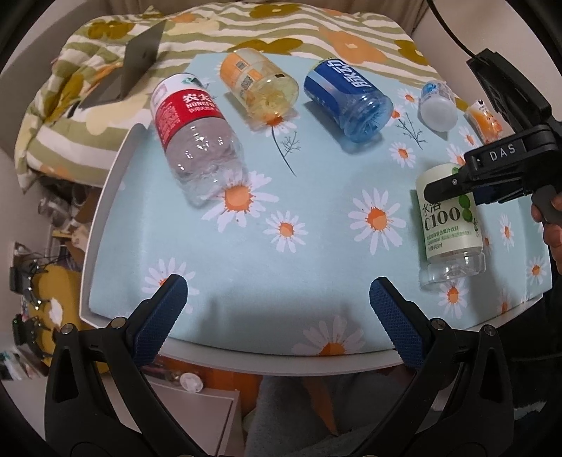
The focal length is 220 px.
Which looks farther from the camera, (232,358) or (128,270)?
(128,270)

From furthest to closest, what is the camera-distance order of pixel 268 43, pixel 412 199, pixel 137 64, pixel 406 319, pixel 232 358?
pixel 268 43 > pixel 137 64 > pixel 412 199 > pixel 232 358 > pixel 406 319

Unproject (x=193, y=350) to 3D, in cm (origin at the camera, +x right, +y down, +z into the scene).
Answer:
(-6.5, 10.3, 13.2)

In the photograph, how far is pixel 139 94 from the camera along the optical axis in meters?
0.49

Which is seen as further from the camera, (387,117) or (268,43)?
(268,43)

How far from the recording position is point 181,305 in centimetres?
9.9

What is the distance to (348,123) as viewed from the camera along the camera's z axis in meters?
0.19

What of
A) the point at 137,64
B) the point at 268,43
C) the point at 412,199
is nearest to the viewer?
the point at 412,199

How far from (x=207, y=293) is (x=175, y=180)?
11.1 centimetres

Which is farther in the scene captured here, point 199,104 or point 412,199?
point 412,199

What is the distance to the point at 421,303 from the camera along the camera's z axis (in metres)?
0.17

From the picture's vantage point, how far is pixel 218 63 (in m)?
0.26

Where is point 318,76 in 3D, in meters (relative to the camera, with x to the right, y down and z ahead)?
(0.042, -0.147, 0.192)

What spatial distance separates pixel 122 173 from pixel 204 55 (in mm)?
252

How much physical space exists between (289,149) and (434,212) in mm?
156

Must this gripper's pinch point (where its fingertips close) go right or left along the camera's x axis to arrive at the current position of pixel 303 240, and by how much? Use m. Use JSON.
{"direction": "right", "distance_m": 0.021}

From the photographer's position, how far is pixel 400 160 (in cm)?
22.3

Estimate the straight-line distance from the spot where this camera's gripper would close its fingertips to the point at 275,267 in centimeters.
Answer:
4.3

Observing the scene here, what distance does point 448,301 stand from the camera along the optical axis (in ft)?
0.55

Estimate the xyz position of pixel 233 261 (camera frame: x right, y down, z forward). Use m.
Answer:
(-0.038, 0.038, 0.172)

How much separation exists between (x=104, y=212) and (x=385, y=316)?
220mm

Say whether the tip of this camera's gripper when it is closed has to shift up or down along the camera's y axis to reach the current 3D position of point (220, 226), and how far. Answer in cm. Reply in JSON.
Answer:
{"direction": "up", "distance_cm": 2.5}

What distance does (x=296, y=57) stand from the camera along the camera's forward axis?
0.28 metres

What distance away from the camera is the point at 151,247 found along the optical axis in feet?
0.55

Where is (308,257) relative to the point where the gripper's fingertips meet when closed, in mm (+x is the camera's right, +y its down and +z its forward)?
(24, 1, 47)

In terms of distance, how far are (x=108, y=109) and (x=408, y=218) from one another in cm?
78.6

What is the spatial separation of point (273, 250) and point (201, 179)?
0.281 feet
